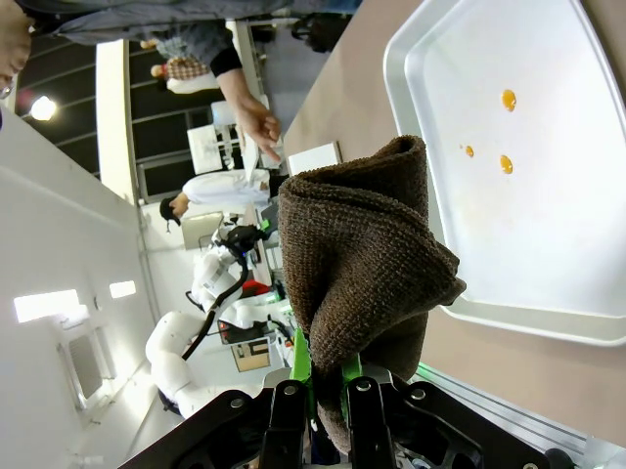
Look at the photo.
Input: Depth estimate for pixel column 108, row 174, please. (in m) Just the number.
Output: 5.16
Input: Depth estimate for pixel column 414, row 67, please. (in m) Just the number.
Output: 0.41
Input: Depth estimate for pixel column 136, row 392, please. (in m) Just the number.
Output: 3.39
Input: Depth estimate for pixel column 171, row 130, please. (in m) Just the number.
Output: 5.68
Input: Depth estimate for pixel column 58, row 252, please. (in m) Just the number.
Output: 2.54
Input: Depth estimate for pixel column 488, row 341, please. (in m) Just the number.
Output: 0.39
Input: Say how far pixel column 184, row 256 is from pixel column 171, row 130. (in m) Just the number.
Output: 2.21
Input: Find the depth of pixel column 184, row 256. (in m) Just the number.
Output: 5.89
